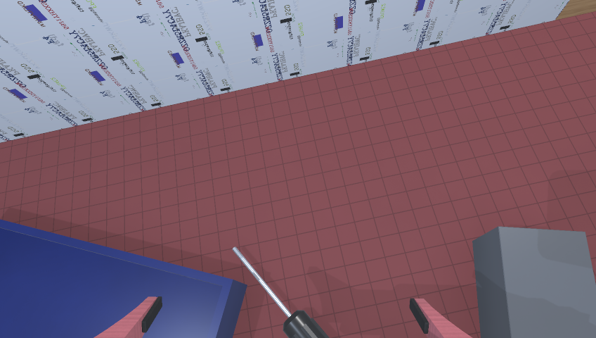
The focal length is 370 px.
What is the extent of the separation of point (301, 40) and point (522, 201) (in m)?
0.545

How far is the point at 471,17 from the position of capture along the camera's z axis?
746 millimetres

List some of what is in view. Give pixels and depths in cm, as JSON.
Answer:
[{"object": "screwdriver", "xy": [295, 321], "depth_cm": 23.1}]

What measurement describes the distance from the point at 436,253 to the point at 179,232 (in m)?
0.189

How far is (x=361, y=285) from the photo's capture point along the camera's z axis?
253 millimetres

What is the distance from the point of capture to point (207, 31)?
645 mm

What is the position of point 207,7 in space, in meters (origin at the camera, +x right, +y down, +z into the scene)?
(-0.147, -0.263, 0.599)

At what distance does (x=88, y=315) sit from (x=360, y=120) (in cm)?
24.9

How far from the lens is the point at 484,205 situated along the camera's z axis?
0.266 meters

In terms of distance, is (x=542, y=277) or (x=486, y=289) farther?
(x=486, y=289)

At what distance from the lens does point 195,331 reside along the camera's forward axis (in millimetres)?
249

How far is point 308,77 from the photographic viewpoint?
32.2cm

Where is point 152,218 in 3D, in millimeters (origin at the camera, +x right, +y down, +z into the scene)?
(-113, 39, 286)

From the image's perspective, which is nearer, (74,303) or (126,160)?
(74,303)

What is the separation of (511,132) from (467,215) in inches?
3.10

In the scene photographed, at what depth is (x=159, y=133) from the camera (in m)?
0.315

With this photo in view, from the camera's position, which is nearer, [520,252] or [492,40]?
[520,252]

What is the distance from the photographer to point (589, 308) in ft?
0.643
